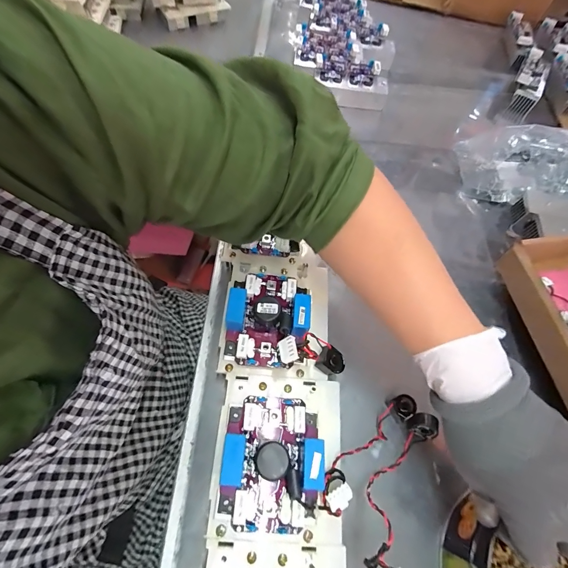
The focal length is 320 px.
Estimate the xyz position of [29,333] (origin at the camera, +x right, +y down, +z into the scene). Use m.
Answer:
(-0.138, 0.027, 0.174)

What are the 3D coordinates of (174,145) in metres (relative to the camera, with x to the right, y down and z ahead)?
(-0.062, -0.078, 0.180)

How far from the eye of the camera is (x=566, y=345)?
312 millimetres

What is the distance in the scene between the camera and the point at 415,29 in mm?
703

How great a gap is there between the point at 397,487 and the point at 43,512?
0.935ft

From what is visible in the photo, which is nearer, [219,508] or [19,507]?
[19,507]

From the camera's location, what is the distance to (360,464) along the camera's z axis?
12.41 inches

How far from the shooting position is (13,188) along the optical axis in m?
0.152

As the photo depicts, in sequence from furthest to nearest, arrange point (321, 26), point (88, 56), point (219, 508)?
1. point (321, 26)
2. point (219, 508)
3. point (88, 56)

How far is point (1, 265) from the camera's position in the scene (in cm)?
16.3

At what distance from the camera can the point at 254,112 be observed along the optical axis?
0.206 meters

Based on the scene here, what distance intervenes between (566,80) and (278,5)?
0.585 m

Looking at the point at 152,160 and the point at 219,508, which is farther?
the point at 219,508

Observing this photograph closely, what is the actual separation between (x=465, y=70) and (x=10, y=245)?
81.3cm

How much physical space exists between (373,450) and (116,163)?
12.92 inches

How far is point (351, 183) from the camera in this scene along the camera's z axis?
237 mm

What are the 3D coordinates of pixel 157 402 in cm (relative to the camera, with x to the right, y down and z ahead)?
(-12.7, 11.9, 32.1)

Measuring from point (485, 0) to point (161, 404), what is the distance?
105.3 cm

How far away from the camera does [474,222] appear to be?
47.0 cm

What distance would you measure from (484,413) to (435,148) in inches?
18.24

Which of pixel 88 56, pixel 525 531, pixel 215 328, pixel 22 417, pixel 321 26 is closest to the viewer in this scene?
pixel 88 56

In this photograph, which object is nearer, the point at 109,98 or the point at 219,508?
the point at 109,98

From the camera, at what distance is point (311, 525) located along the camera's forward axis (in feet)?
0.863
